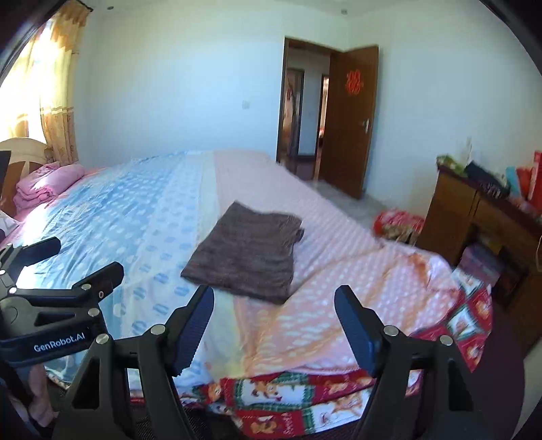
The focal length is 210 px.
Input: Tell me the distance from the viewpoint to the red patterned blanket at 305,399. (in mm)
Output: 184 mm.
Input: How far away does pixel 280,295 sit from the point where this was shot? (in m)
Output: 0.339 m.
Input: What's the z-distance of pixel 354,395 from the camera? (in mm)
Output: 184 mm.
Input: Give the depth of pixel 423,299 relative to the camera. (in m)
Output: 0.315 m.
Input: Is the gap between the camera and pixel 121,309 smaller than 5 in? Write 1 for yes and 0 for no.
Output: 0
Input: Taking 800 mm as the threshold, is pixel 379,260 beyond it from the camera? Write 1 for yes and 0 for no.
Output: 0
